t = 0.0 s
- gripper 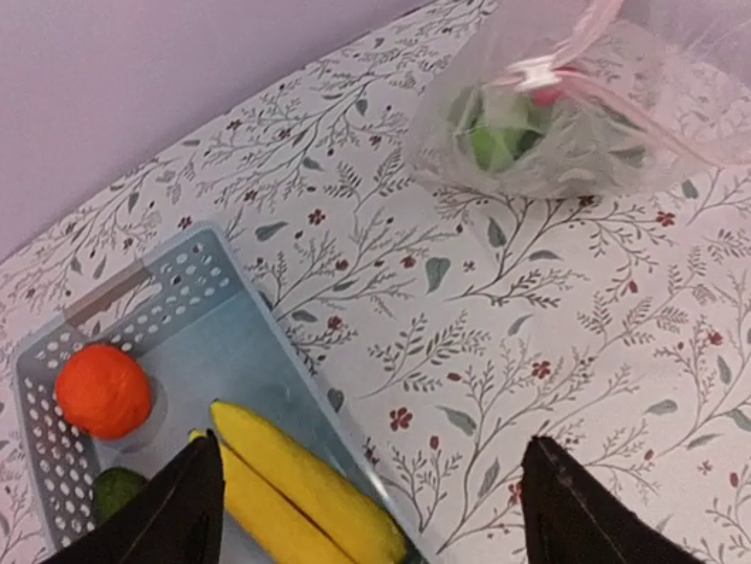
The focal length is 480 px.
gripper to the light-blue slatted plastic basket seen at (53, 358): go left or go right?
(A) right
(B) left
B
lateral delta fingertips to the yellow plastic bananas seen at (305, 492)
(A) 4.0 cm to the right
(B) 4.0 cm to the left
B
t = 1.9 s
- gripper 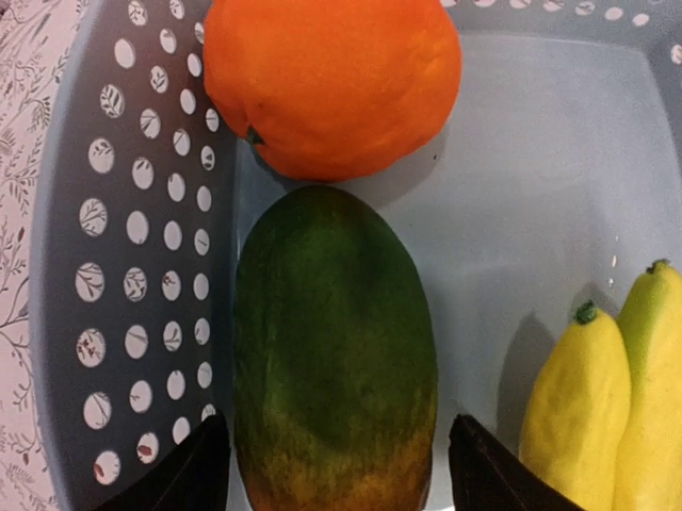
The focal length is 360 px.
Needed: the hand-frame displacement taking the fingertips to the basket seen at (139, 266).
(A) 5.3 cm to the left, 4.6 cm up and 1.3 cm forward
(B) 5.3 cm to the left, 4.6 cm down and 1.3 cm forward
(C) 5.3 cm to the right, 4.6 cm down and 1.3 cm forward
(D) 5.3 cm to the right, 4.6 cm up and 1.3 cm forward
A
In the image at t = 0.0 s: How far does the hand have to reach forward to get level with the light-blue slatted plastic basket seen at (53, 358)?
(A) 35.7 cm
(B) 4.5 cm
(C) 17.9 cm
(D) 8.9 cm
C
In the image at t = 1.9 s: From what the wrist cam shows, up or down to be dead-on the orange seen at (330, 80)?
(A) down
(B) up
B
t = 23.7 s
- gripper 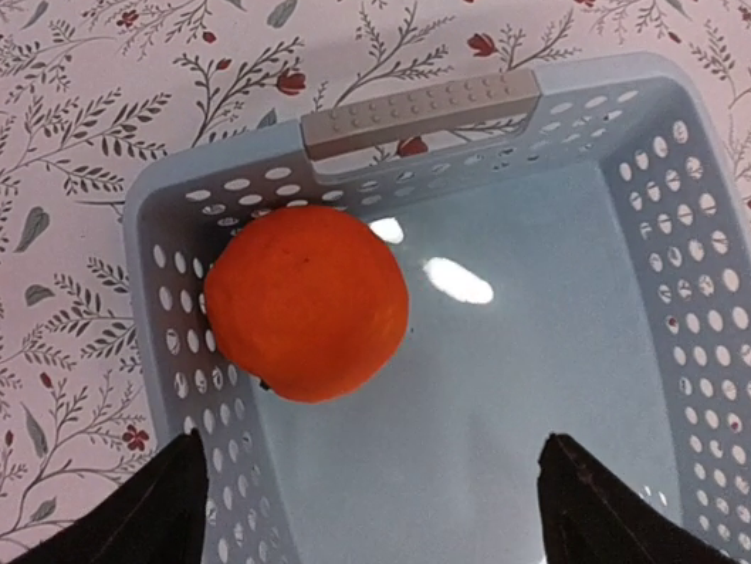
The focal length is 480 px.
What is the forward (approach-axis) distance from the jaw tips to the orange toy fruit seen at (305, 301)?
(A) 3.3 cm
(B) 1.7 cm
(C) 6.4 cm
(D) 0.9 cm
C
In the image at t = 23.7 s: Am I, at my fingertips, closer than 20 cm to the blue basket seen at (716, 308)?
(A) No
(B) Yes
B
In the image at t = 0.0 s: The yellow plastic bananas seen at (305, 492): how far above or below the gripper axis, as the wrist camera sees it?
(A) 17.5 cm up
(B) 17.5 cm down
B
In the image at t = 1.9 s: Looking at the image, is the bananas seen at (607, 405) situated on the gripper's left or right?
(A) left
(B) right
B
